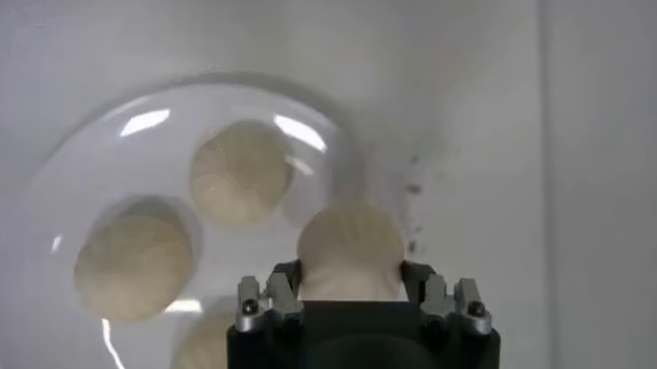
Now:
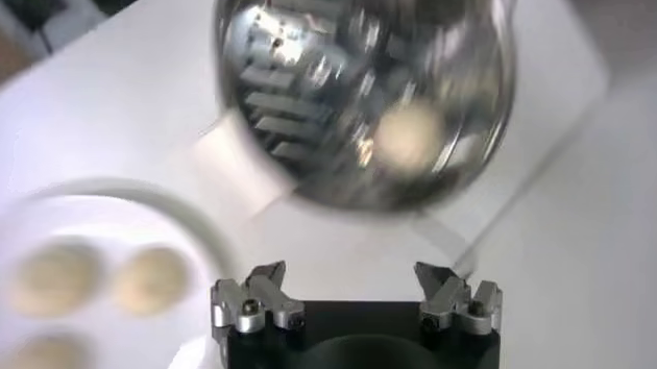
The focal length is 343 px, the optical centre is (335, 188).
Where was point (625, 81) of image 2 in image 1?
out of view
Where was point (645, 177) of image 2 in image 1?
out of view
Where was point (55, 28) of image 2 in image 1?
out of view
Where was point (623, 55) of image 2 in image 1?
out of view
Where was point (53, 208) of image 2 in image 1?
out of view
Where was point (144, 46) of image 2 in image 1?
out of view
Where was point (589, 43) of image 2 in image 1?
out of view
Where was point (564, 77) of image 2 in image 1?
out of view
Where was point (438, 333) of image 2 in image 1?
on the gripper
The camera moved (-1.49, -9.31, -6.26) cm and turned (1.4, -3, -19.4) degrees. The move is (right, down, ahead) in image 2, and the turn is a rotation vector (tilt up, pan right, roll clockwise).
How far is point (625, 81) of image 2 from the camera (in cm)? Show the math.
Same point in image 1: out of view, so can't triangulate
Depth ≈ 47.9 cm
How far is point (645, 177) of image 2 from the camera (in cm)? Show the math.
Same point in image 1: out of view, so can't triangulate
Depth ≈ 42.7 cm
